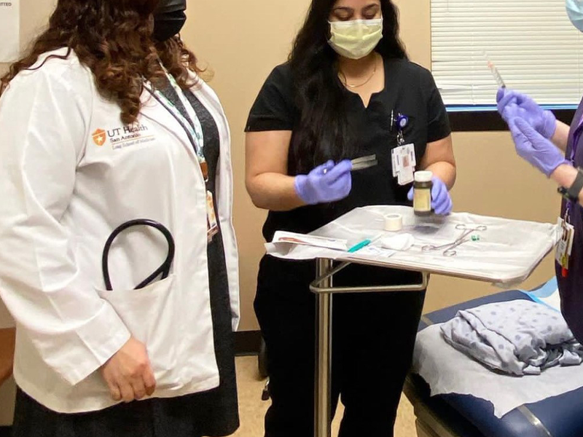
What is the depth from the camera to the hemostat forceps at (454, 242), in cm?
143.8
